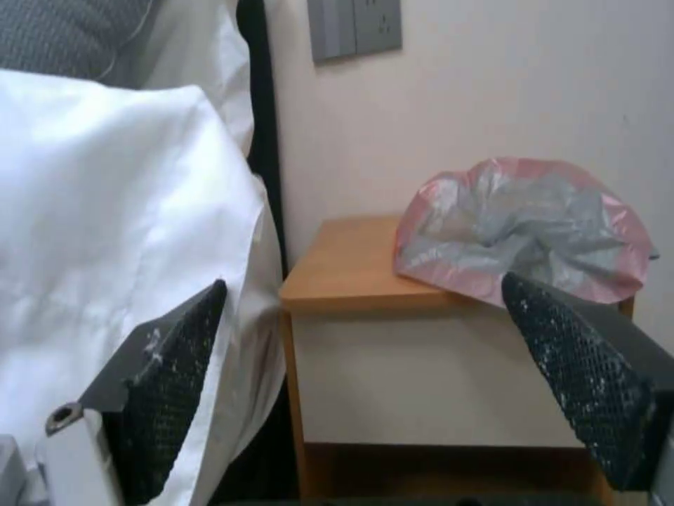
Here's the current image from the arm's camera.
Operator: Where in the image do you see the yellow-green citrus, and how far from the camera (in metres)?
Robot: can't see any yellow-green citrus
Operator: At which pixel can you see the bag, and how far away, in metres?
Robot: (519, 226), 0.39 m
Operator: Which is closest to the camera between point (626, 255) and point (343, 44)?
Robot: point (626, 255)
